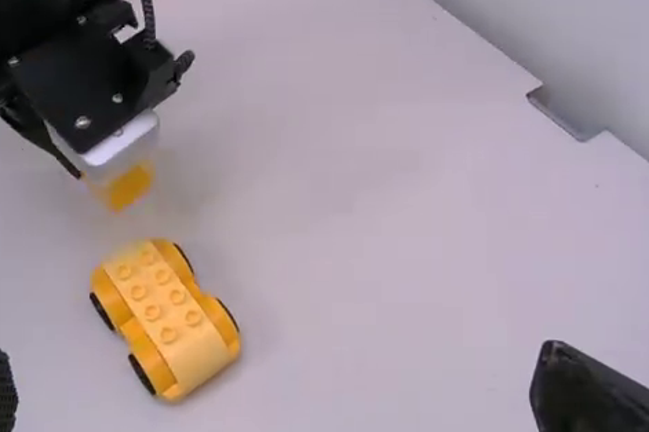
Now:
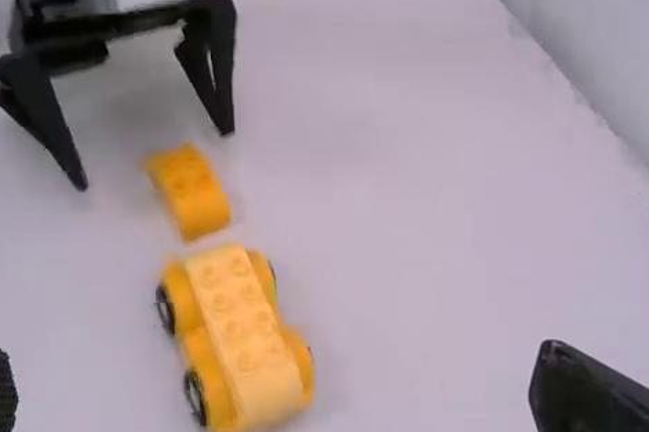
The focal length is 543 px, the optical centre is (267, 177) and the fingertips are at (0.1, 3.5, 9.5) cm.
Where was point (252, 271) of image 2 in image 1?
[161, 258]
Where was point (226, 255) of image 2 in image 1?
[136, 250]
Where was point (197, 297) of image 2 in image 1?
[120, 292]
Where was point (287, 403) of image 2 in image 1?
[214, 360]
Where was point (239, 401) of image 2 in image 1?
[171, 367]
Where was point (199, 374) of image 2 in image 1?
[135, 354]
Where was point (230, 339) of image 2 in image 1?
[151, 319]
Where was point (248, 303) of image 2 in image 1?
[162, 285]
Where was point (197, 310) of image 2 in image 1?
[125, 302]
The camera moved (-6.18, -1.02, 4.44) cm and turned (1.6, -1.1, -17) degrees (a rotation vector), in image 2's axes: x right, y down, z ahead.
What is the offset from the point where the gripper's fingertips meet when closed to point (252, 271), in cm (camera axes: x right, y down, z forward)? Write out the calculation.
Match in image 1: (161, 258)
Lens distortion: small
Without the rotation = (161, 258) rotated by (-1.6, 1.1, 17) degrees = (150, 240)
Disparity in x = 150 − 252 = -102 px
Pixels from centre = 150 − 267 = -117 px
Depth = (focal length × move right − pixels from centre × move ahead) ÷ disparity = (543 × (-6.18) − (-117) × 4.44) ÷ (-102) = (-3355.74 − (-519.48)) ÷ (-102) = -2836.26 ÷ (-102) = 27.8 cm
Right of the camera = (x − centre x) × depth ÷ focal length = (252 − 267) × 27.8 ÷ 543 = -0.8 cm
Down from the camera = (y − centre y) × depth ÷ focal length = (271 − 177) × 27.8 ÷ 543 = 4.8 cm
Offset = (right, down, depth) − fingertips = (-0.8, 4.8, 27.8) − (0.1, 3.5, 9.5) = (-0.9, 1.3, 18.3) cm
Would the fingertips close on that exact spot? no
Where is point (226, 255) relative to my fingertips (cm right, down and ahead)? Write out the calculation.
Match in image 1: (136, 250)
Lens distortion: small
Without the rotation = (136, 250) rotated by (-1.6, 1.1, 17) degrees = (129, 225)
Disparity in x = 129 − 226 = -97 px
Pixels from centre = 129 − 267 = -138 px
Depth = (focal length × move right − pixels from centre × move ahead) ÷ disparity = (543 × (-6.18) − (-138) × 4.44) ÷ (-97) = (-3355.74 − (-612.72)) ÷ (-97) = -2743.02 ÷ (-97) = 28.3 cm
Right of the camera = (x − centre x) × depth ÷ focal length = (226 − 267) × 28.3 ÷ 543 = -2.1 cm
Down from the camera = (y − centre y) × depth ÷ focal length = (255 − 177) × 28.3 ÷ 543 = 4.1 cm
Offset = (right, down, depth) − fingertips = (-2.1, 4.1, 28.3) − (0.1, 3.5, 9.5) = (-2.2, 0.6, 18.8) cm
Would the fingertips close on that exact spot? no
